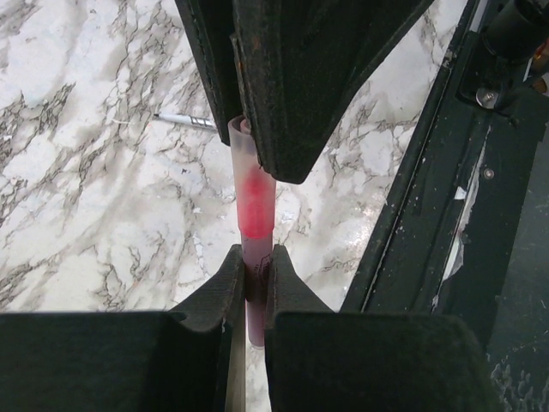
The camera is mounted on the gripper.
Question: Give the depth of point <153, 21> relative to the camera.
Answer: About 41.3 centimetres.

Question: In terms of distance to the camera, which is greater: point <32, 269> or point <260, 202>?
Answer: Point <32, 269>.

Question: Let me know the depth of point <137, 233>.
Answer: About 34.2 centimetres.

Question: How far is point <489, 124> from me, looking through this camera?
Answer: About 40.1 centimetres.

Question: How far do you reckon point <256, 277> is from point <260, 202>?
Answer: About 3.3 centimetres.

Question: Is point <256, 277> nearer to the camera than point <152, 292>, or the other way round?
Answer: Point <256, 277>.

